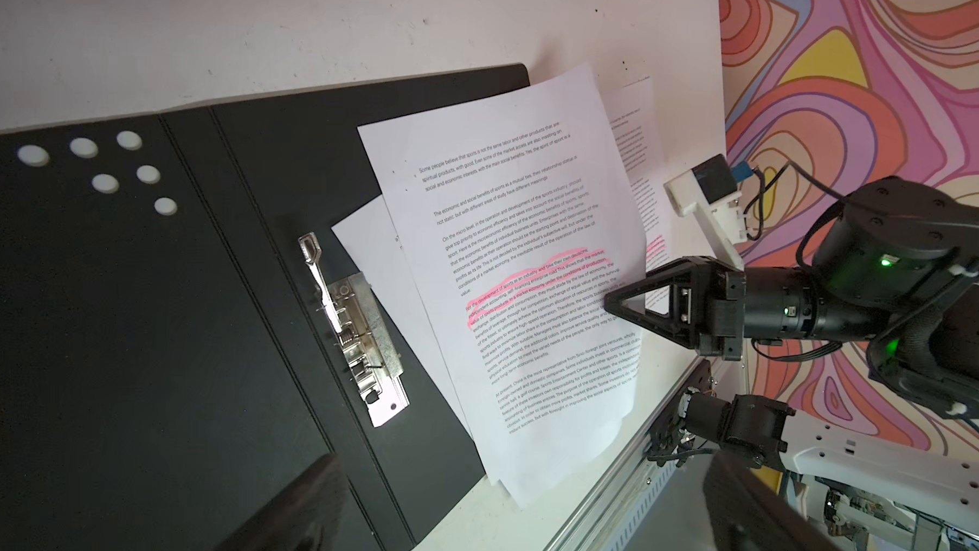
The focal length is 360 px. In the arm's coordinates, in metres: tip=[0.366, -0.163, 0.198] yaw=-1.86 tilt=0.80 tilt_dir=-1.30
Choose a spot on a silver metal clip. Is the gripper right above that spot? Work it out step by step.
Silver metal clip: at (348, 300)
Where the gripper would land: (325, 341)
Gap right in the image ≈ 0.014 m
Gap up in the image ≈ 0.023 m
Image right, in the arm's axes = (cos(yaw), sin(yaw)) = (cos(-1.86), sin(-1.86)) = (-0.285, -0.958)
Image up, in the arm's axes = (-sin(yaw), cos(yaw)) = (0.958, -0.285)
Move = gap right × image right + gap up × image up = 0.014 × (-0.285, -0.958) + 0.023 × (0.958, -0.285) = (0.018, -0.020) m
New position = tip + move = (0.366, -0.163) + (0.018, -0.020) = (0.384, -0.183) m
Length of the move = √(0.018² + (-0.020)²) = 0.027 m
Lined up (within 0.02 m)? 0.027 ≥ 0.02, so no
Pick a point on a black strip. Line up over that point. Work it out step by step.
Black strip: at (211, 110)
Where the gripper would land: (325, 341)
Gap right in the image ≈ -0.050 m
Gap up in the image ≈ 0.121 m
Image right, in the arm's axes = (cos(yaw), sin(yaw)) = (cos(-1.86), sin(-1.86)) = (-0.285, -0.958)
Image up, in the arm's axes = (-sin(yaw), cos(yaw)) = (0.958, -0.285)
Move = gap right × image right + gap up × image up = -0.050 × (-0.285, -0.958) + 0.121 × (0.958, -0.285) = (0.130, 0.013) m
New position = tip + move = (0.366, -0.163) + (0.130, 0.013) = (0.496, -0.150) m
Length of the move = √(0.130² + 0.013²) = 0.131 m
Lined up before moving (within 0.02 m)? 0.131 ≥ 0.02, so no
